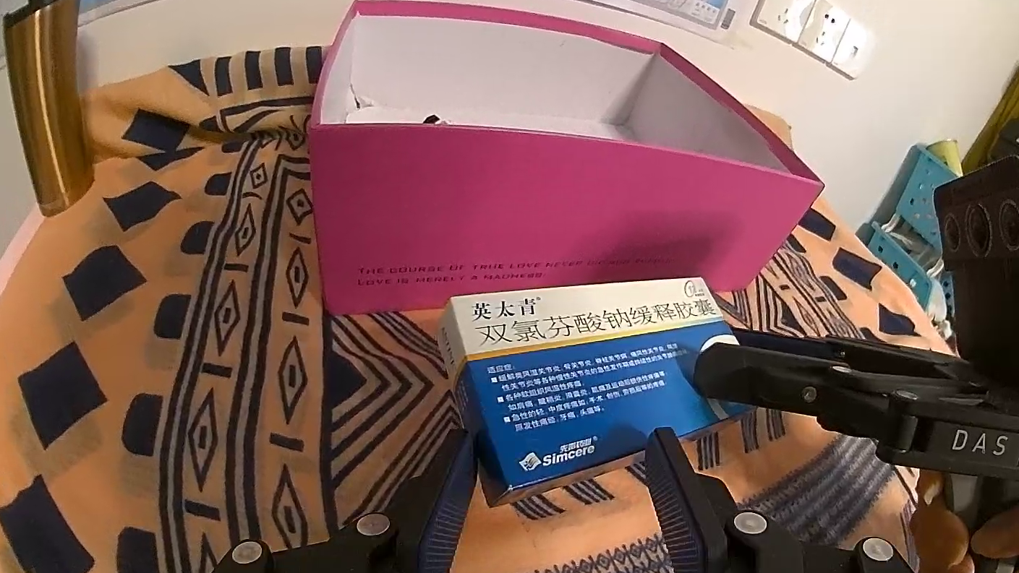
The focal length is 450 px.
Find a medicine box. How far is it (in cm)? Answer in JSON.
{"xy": [587, 388], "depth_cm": 13.0}
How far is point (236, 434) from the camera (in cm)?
14.8
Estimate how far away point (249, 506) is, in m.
0.132
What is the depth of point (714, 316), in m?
0.169
